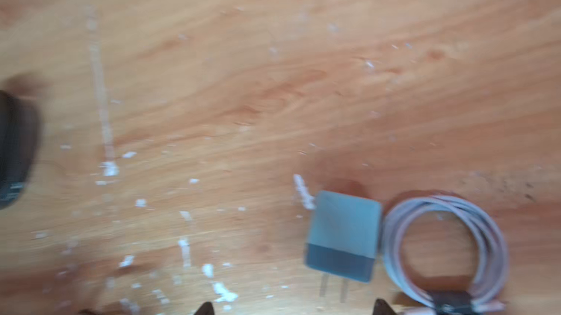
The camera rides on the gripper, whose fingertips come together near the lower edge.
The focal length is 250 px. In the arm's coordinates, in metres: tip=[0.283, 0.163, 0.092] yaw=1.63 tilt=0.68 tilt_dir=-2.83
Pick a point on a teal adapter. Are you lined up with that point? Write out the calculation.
Teal adapter: pixel (342, 241)
Going straight down, the gripper lands at: (319, 274)
Gap right in the picture ~ 0.017 m
Gap up in the picture ~ 0.023 m
Picture right, in the arm's axes = (cos(yaw), sin(yaw)) = (cos(1.63), sin(1.63)) = (-0.059, 0.998)
Picture up, in the arm's axes = (-sin(yaw), cos(yaw)) = (-0.998, -0.059)
Move = gap right * picture right + gap up * picture up = 0.017 * (-0.059, 0.998) + 0.023 * (-0.998, -0.059) = (-0.024, 0.016) m
New position = tip + move = (0.283, 0.163) + (-0.024, 0.016) = (0.259, 0.179) m
Distance to move = sqrt((-0.024)**2 + 0.016**2) = 0.029 m
Lined up (within 0.02 m)? 0.029 >= 0.02, so no
